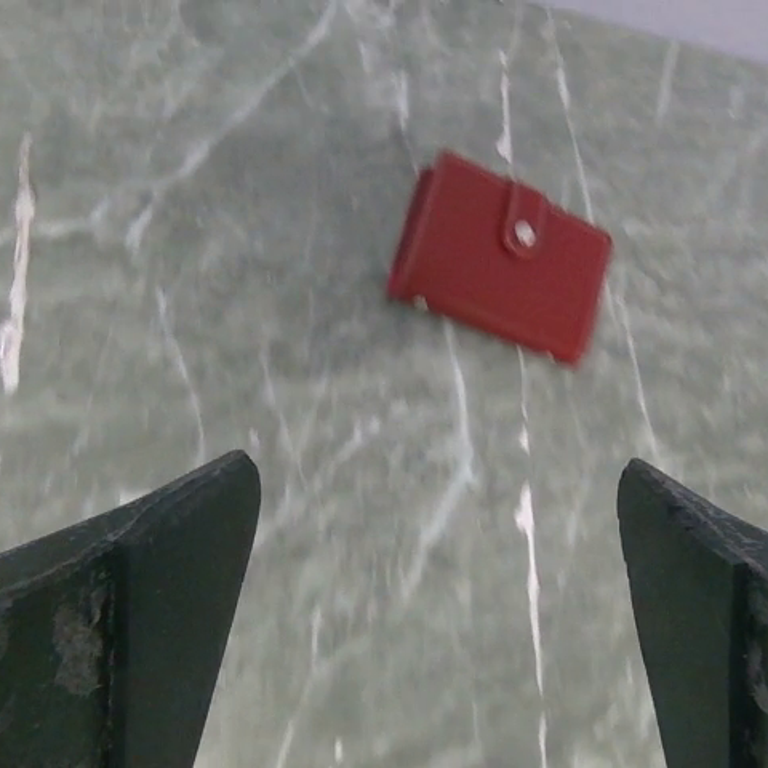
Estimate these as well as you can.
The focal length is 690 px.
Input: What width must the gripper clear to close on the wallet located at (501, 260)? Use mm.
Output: 107 mm
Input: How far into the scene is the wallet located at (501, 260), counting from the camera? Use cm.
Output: 34.0 cm
